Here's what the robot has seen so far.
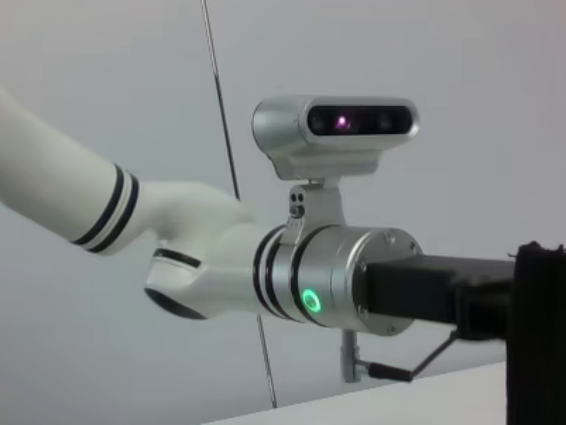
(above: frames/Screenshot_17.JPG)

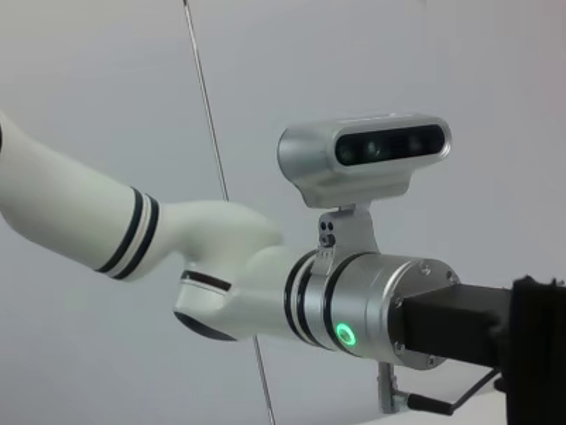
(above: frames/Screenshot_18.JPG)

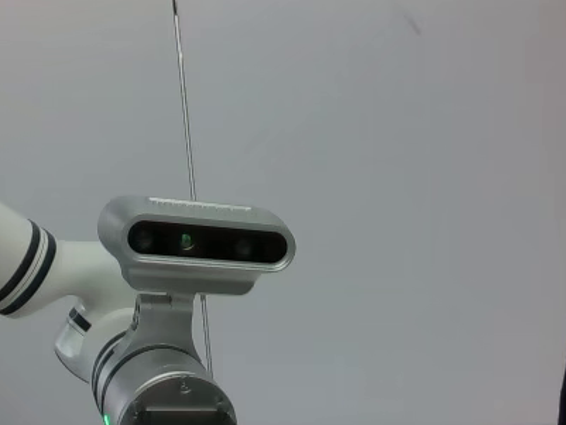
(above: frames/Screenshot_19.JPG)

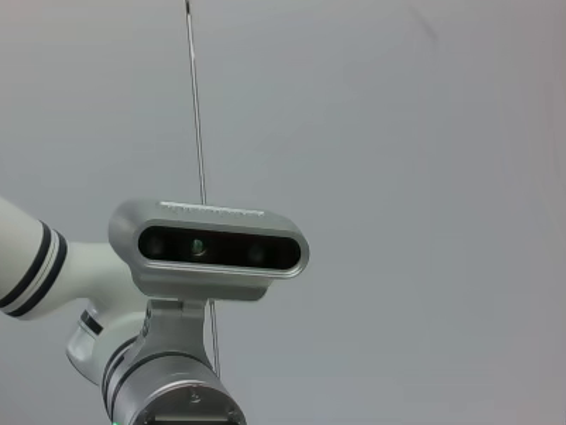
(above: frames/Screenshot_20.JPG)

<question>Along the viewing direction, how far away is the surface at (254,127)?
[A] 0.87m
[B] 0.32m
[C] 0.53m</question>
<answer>A</answer>
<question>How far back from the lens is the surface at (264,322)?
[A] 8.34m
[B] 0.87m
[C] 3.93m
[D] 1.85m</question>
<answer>B</answer>
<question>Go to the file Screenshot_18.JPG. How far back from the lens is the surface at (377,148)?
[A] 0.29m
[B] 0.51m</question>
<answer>B</answer>
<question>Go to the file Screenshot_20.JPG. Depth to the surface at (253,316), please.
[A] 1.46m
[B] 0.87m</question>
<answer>B</answer>
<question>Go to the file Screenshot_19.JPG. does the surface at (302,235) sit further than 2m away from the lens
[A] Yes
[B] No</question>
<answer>B</answer>
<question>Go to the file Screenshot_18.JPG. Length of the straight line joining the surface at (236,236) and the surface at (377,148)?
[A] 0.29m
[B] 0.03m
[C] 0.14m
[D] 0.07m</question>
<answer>C</answer>
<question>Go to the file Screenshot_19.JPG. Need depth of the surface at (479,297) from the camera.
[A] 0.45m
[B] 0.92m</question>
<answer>B</answer>
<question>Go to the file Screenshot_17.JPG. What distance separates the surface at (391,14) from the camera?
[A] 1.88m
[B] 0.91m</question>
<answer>B</answer>
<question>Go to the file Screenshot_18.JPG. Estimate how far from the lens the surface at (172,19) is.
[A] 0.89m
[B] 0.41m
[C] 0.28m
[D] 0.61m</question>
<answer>A</answer>
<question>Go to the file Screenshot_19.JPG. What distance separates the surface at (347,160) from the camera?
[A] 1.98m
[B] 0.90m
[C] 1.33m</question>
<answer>B</answer>
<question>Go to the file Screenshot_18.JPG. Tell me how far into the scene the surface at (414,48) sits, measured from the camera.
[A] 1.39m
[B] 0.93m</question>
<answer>B</answer>
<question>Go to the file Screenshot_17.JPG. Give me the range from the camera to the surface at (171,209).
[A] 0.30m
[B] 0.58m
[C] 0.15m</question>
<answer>B</answer>
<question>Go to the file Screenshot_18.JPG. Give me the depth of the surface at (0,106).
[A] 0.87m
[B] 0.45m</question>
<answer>A</answer>
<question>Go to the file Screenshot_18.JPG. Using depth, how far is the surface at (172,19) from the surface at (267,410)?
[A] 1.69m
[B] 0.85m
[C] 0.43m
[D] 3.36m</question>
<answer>C</answer>
